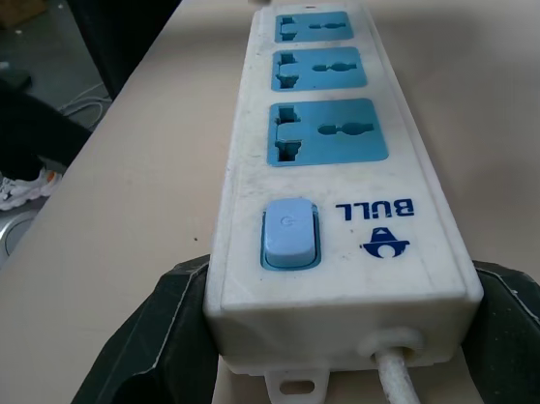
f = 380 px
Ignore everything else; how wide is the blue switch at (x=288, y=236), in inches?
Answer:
0.4 inches.
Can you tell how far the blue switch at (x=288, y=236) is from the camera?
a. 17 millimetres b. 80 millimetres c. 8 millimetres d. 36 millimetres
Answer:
b. 80 millimetres
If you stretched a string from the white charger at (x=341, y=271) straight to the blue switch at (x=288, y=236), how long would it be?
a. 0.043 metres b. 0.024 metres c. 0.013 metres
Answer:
c. 0.013 metres
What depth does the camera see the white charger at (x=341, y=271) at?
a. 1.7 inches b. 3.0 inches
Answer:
b. 3.0 inches
